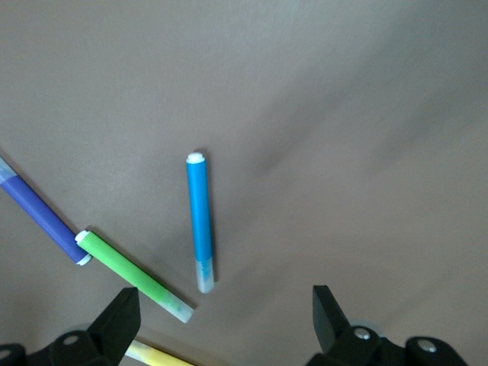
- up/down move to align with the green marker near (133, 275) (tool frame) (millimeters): 38 down
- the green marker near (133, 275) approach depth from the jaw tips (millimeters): 108
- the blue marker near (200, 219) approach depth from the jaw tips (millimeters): 96
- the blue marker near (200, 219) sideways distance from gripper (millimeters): 27 to the left
